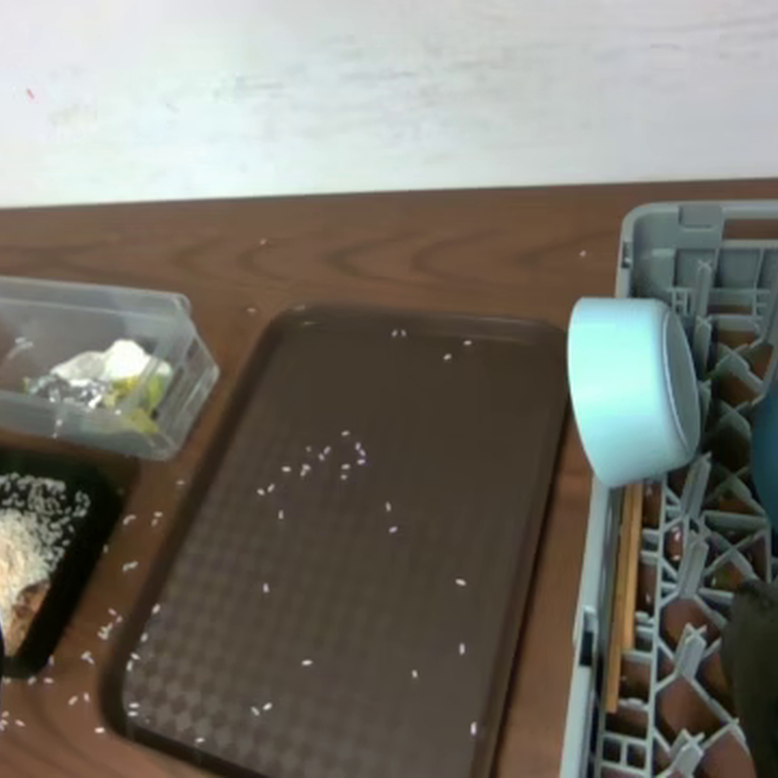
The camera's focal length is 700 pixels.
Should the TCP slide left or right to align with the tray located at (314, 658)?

left

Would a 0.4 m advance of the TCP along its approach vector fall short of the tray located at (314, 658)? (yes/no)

no

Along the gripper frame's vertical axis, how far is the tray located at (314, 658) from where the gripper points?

down 0.317 m

